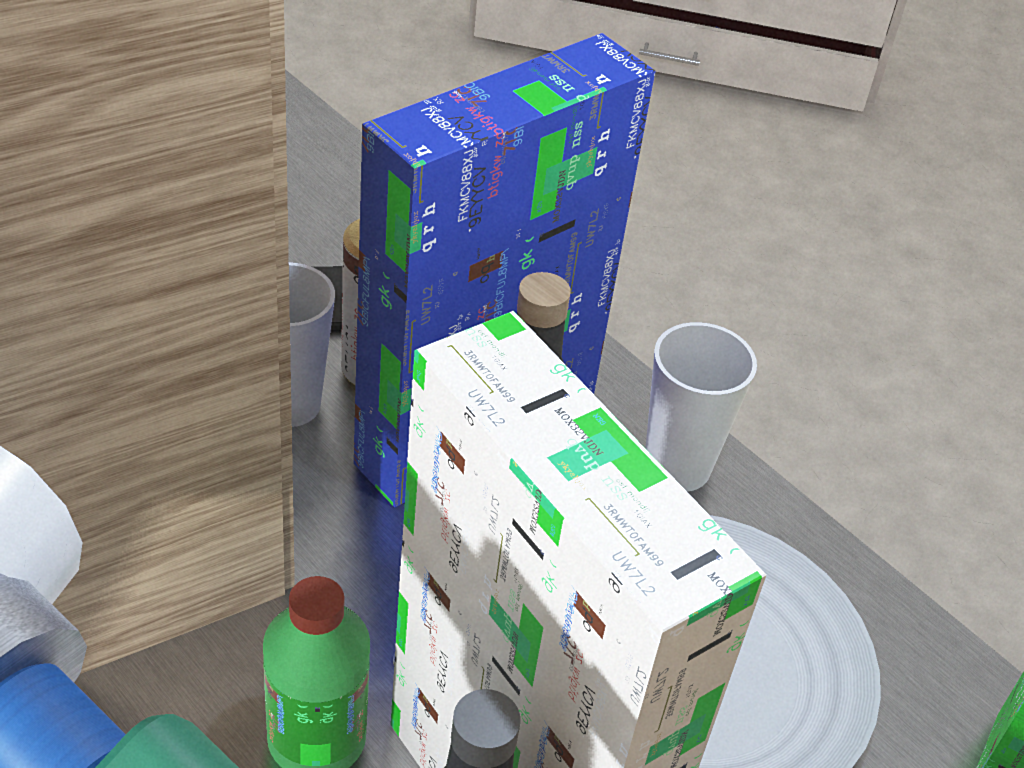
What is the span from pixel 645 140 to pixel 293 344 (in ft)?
5.72

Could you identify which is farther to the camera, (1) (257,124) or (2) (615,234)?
(2) (615,234)

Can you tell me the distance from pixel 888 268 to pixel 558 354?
5.566ft

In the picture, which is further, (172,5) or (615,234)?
(615,234)

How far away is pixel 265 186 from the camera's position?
2.388 feet

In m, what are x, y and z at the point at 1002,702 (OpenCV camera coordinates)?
(0.321, 0.209, 0.961)

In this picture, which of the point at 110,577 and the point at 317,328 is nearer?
the point at 110,577

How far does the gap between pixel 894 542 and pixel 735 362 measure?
1096mm

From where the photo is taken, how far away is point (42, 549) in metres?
0.62

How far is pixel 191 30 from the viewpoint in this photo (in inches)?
25.46

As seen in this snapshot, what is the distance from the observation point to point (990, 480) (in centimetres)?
213.4

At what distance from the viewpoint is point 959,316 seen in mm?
2388

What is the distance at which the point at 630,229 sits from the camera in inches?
97.15

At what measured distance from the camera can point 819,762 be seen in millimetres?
899

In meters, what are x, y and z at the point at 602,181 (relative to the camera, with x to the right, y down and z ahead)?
(0.059, -0.131, 0.951)

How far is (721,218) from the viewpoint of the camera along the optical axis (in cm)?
251.2

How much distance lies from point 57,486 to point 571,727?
12.29 inches
